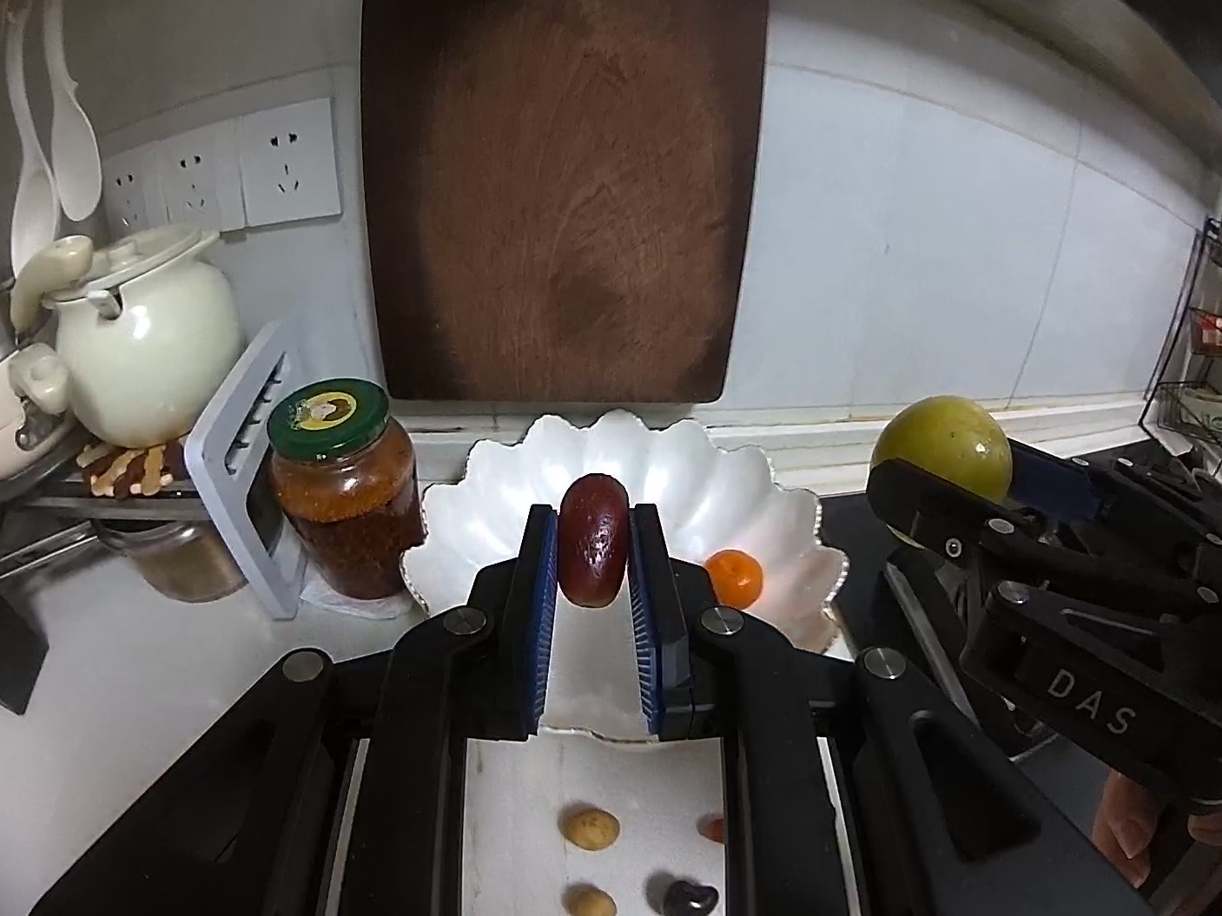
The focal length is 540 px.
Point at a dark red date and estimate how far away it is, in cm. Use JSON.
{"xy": [594, 538], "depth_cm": 11.4}
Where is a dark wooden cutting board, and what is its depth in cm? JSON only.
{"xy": [568, 141], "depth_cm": 31.9}
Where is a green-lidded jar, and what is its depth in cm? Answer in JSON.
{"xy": [346, 484], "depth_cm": 29.5}
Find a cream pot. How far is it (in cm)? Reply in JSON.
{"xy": [147, 332], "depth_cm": 24.6}
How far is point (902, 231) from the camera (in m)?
0.391
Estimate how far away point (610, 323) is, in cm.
38.5
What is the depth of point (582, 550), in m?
0.114
